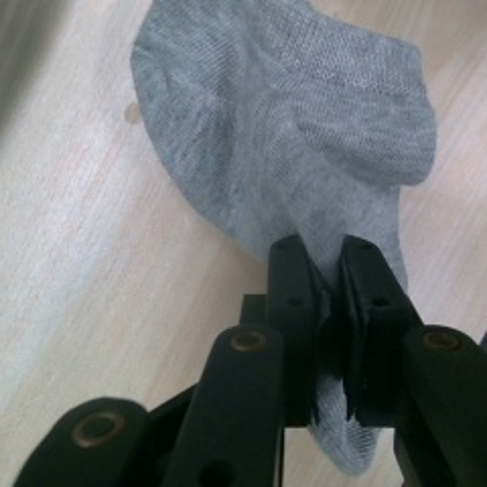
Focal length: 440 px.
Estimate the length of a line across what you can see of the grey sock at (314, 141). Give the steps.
True size ≈ 7.7 cm
Opposite edges: (140, 102), (430, 167)
Size in the image = √((430 - 140)² + (167 - 102)²) = 297 px
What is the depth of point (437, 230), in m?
0.16
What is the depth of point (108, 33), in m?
0.13
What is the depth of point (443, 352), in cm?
6.9
